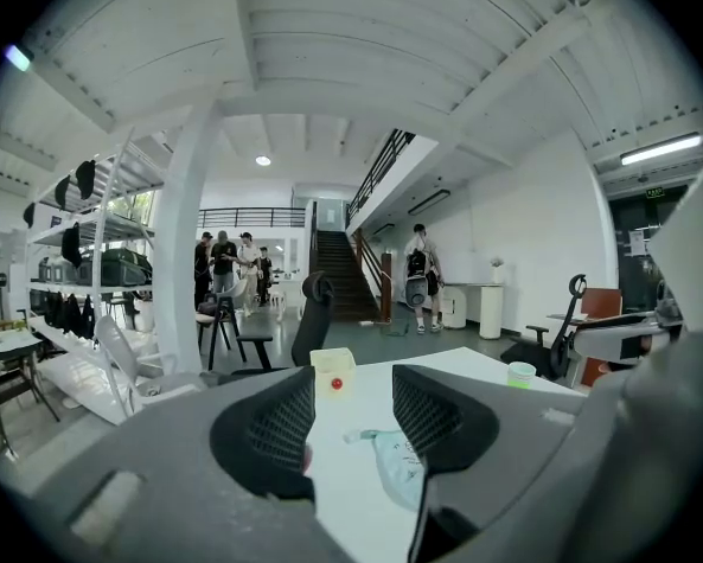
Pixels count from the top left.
Q1. which one closer to camera, the spot at (443,209) or the spot at (449,140)? Format: JSON
A1. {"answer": "spot at (449,140)"}

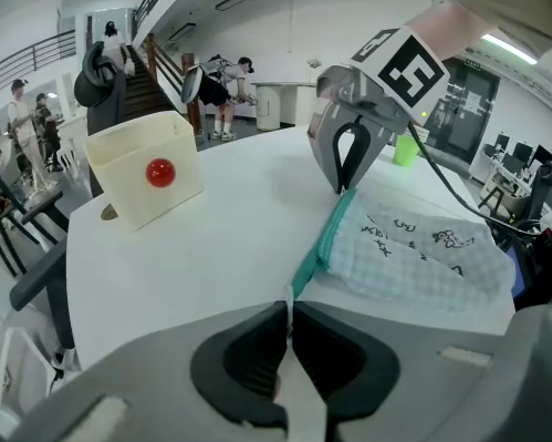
Q2. which one closer to camera, the spot at (240,299) or the green cup seen at (407,147)? Format: JSON
A2. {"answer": "spot at (240,299)"}

